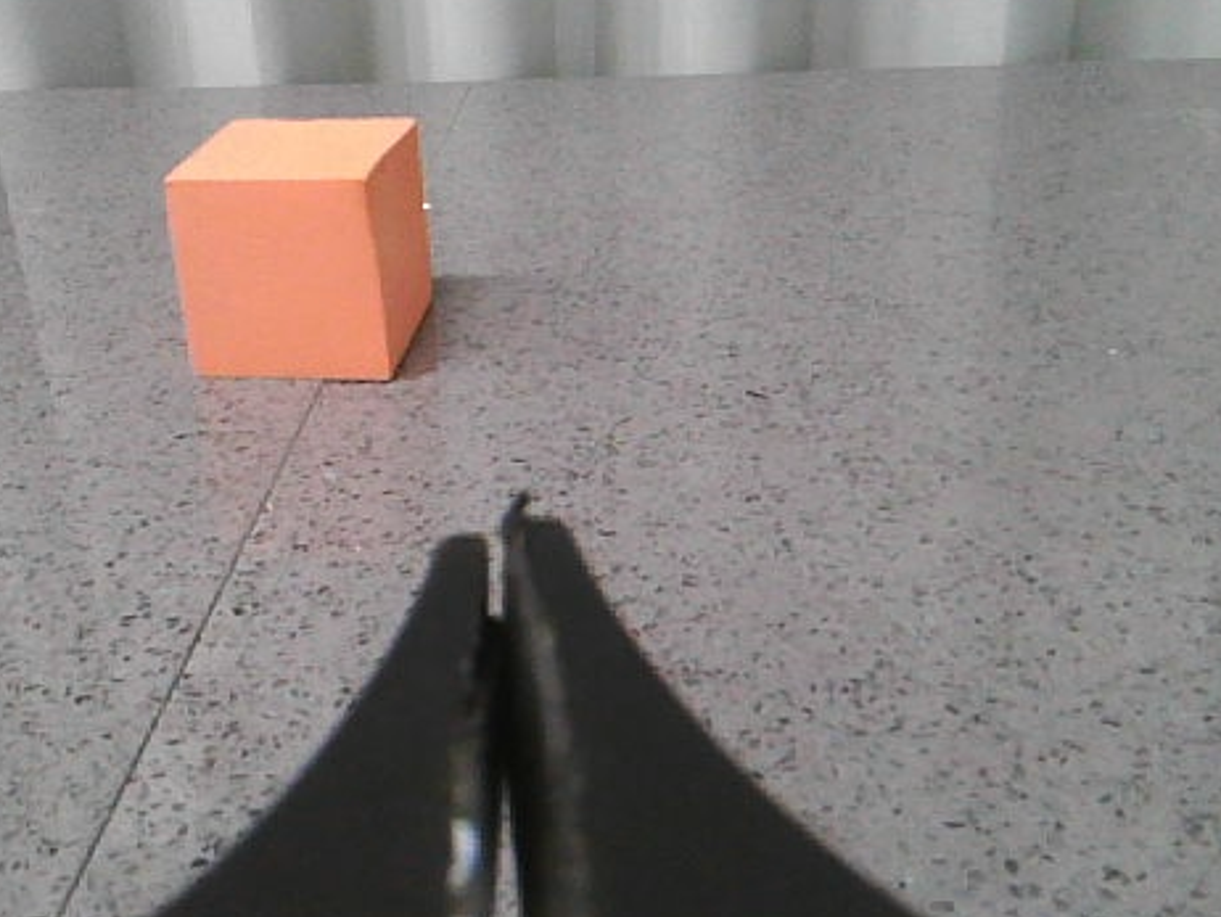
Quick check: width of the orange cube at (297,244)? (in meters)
around 0.080 m
